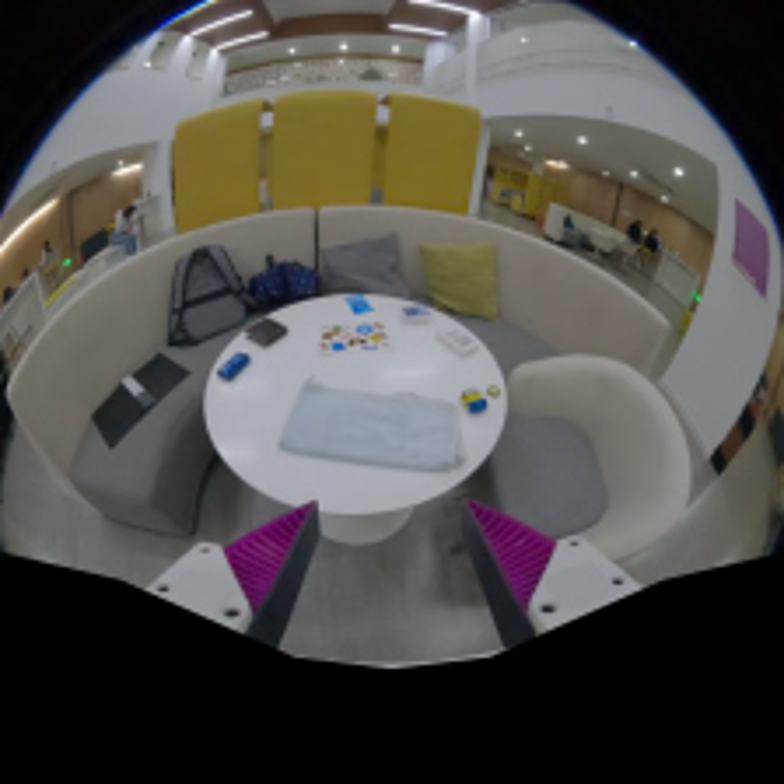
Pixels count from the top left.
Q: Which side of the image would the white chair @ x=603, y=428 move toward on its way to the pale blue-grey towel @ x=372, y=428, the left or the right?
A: left
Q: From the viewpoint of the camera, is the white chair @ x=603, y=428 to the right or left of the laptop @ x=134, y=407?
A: right
